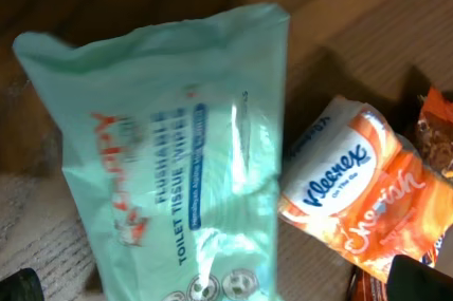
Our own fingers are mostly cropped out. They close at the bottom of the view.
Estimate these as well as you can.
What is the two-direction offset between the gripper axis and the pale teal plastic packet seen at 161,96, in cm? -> left: 1.3; up: 4.8
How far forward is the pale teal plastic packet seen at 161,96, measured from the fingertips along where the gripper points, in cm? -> 2.7
